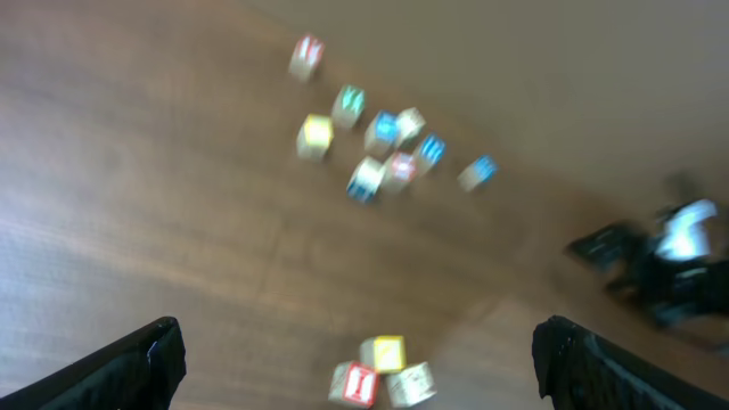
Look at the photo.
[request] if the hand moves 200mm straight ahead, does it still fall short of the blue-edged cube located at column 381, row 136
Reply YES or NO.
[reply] YES
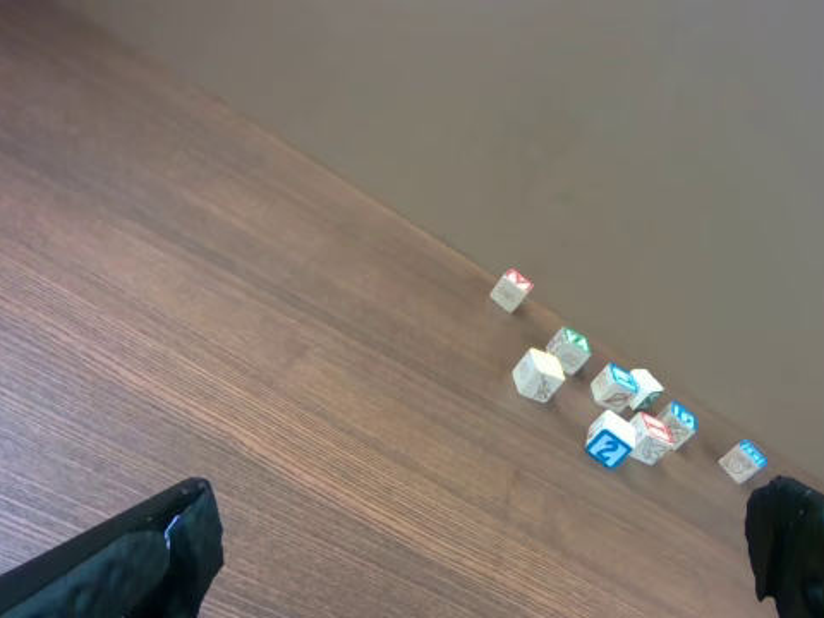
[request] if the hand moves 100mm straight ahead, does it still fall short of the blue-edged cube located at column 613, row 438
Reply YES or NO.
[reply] YES
